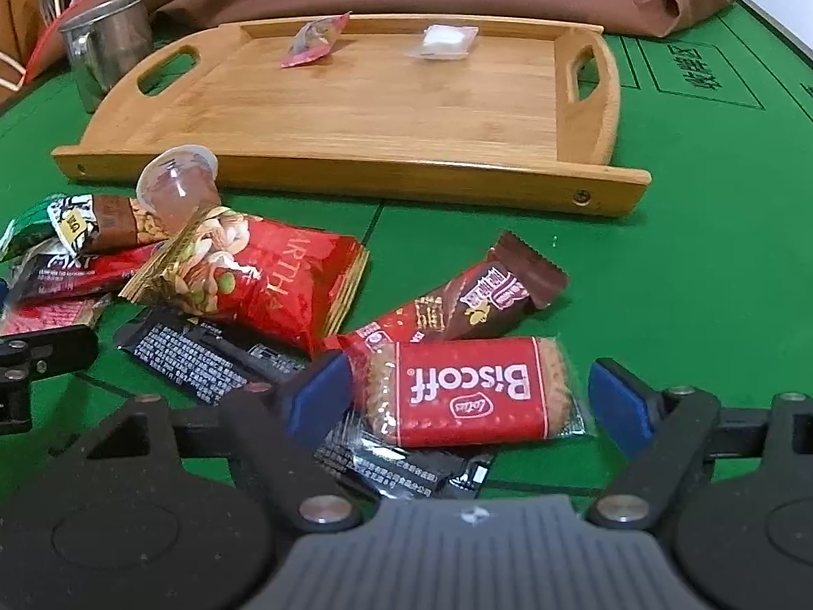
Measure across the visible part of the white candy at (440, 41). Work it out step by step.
True span: about 4.0 cm
Opposite edges: (421, 41), (473, 42)
Span in pixels = sqrt((473 - 421)^2 + (42 - 41)^2) = 52 px
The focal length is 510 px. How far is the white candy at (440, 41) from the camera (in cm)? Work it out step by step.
Depth = focal length * true span / span in pixels = 510 * 4.0 / 52 = 39.2 cm
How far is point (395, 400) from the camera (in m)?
0.148
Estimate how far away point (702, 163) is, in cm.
29.2
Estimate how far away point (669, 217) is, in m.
0.250
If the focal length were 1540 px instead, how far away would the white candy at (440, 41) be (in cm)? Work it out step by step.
Depth = focal length * true span / span in pixels = 1540 * 4.0 / 52 = 118.5 cm
